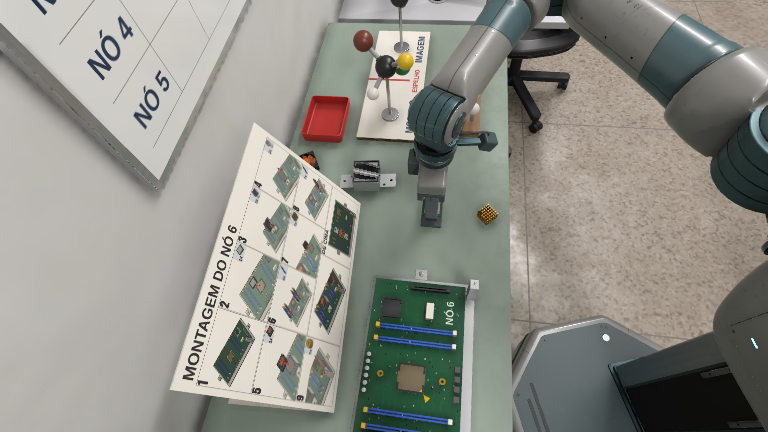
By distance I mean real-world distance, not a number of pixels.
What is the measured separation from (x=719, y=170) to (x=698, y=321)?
1328 millimetres

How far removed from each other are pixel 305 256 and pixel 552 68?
6.530ft

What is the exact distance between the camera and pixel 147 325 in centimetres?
55.7

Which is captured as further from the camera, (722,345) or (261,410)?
(261,410)

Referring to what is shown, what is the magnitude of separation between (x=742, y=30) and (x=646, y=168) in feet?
3.872

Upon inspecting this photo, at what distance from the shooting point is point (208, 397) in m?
0.732

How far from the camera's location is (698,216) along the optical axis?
1.679 metres

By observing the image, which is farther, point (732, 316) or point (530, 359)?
point (530, 359)

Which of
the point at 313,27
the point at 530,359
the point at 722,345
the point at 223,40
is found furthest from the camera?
the point at 530,359

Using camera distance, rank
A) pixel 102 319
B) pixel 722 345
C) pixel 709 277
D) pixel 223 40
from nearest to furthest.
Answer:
1. pixel 102 319
2. pixel 722 345
3. pixel 223 40
4. pixel 709 277

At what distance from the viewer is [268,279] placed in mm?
632

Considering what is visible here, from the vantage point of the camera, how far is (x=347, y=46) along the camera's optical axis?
1158 mm

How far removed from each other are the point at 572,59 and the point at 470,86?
77.34 inches

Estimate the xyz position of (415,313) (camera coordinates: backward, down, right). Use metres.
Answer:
(-0.755, 0.184, 0.060)

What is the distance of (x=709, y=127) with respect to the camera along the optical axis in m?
0.479

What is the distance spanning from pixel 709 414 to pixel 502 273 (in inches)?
21.13

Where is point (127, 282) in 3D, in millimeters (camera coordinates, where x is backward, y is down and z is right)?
(-514, 86, -330)

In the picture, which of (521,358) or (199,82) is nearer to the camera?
(199,82)

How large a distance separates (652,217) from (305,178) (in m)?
1.593

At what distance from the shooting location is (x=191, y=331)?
513 mm

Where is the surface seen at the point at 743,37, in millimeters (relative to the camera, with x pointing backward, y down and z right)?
(-2165, -968, 1950)

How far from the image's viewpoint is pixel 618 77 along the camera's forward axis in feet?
6.865

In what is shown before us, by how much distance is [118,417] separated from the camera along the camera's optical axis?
518 millimetres
